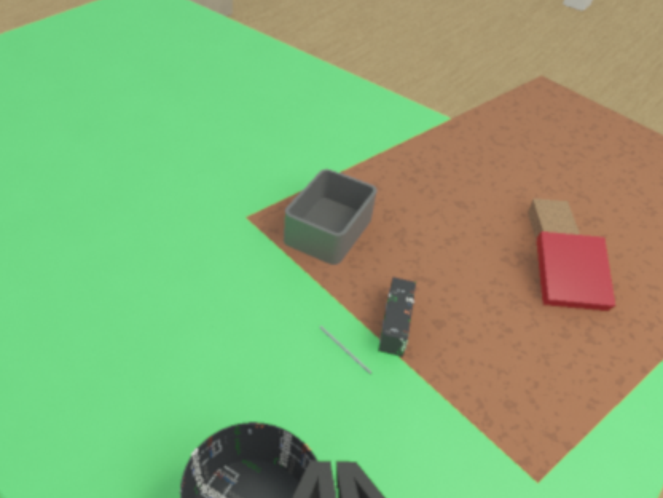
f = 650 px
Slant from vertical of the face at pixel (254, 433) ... 2°
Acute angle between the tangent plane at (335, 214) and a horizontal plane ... 0°
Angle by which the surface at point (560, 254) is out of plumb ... 71°
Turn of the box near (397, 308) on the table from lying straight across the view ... 79°
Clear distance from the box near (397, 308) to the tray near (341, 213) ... 6.8 cm
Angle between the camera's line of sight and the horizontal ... 44°
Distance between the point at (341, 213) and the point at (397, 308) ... 18.3 cm
